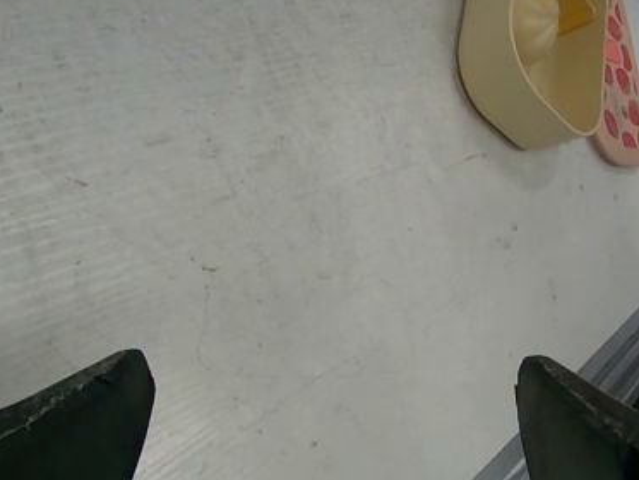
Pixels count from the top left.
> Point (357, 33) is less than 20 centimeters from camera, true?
No
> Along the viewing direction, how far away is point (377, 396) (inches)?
12.3 inches
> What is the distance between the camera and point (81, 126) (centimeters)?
24.8 centimeters
